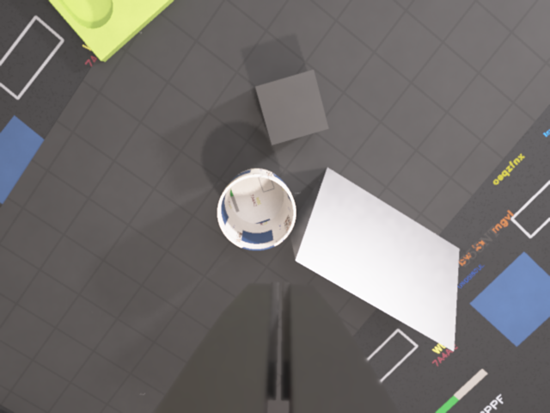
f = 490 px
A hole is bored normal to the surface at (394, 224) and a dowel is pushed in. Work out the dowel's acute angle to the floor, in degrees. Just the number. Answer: 38
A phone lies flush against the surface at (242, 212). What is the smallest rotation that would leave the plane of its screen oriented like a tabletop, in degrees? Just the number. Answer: 1
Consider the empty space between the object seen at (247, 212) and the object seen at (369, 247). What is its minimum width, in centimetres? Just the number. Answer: 0.9
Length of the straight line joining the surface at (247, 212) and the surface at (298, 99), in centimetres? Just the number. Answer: 10.9
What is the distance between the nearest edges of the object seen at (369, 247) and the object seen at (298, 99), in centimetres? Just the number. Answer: 3.6
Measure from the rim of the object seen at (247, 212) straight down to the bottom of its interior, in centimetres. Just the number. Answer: 5.4
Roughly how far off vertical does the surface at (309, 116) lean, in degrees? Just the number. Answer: 90
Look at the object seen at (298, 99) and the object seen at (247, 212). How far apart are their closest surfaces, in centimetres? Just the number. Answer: 2.1
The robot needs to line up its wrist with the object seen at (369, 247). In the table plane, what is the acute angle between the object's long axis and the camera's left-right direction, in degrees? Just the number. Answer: 32
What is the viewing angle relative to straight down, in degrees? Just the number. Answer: 14
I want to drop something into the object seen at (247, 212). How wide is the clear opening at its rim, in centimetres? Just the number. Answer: 5.4
